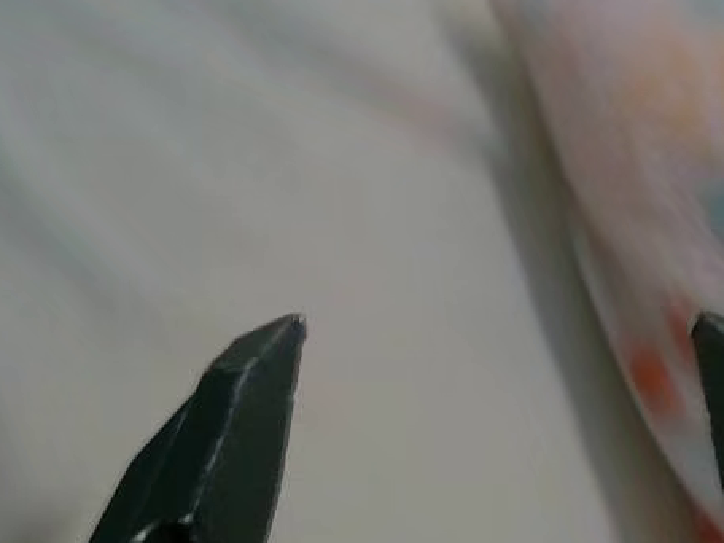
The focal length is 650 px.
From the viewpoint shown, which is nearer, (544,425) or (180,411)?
(180,411)

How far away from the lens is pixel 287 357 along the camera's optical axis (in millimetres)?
104

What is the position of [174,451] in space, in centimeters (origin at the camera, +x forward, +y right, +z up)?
(7.5, -2.1, -2.0)

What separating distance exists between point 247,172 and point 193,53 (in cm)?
10.3

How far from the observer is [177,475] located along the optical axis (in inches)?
2.84

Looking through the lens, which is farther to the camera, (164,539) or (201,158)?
(201,158)

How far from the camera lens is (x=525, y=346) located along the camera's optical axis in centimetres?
25.7

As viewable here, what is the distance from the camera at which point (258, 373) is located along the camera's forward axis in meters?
0.090

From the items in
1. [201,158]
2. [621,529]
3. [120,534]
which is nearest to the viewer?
[120,534]

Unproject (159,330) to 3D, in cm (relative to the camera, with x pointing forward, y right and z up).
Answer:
(24.2, -7.3, -2.2)

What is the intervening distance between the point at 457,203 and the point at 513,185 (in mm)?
35

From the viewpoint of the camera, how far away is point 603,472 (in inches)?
9.21

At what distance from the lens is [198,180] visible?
301mm

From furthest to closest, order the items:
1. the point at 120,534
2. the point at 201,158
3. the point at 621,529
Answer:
the point at 201,158 → the point at 621,529 → the point at 120,534

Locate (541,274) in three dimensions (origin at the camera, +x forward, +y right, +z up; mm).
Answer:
(285, 81, -2)

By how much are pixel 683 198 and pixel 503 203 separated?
11.1 cm

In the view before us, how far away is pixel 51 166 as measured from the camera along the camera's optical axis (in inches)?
11.50

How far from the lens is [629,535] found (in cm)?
22.5

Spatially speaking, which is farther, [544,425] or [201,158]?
[201,158]

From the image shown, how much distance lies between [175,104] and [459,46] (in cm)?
17.8

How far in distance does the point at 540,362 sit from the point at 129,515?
0.208m

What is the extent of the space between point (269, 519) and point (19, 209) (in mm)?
228

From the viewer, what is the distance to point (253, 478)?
86 millimetres
